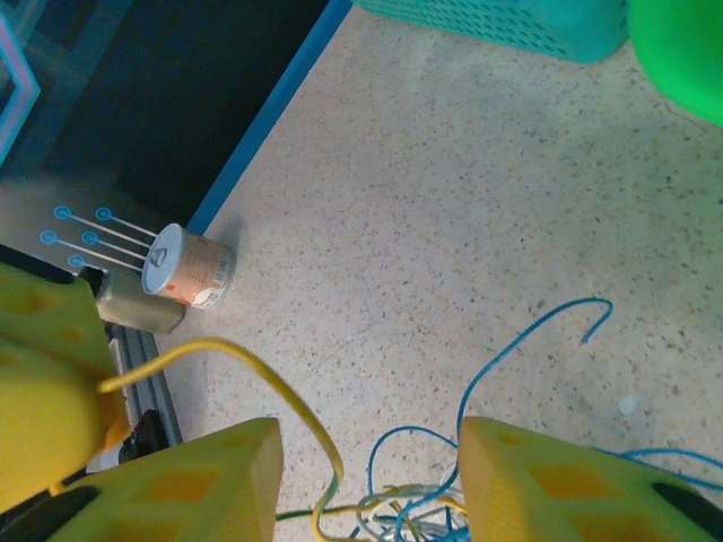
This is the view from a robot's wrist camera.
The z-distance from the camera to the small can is 17 inches.
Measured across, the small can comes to 4 inches.
